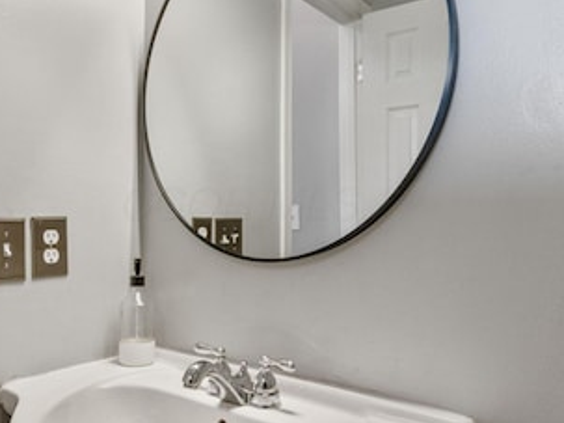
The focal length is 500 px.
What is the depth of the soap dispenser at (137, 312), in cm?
119.5
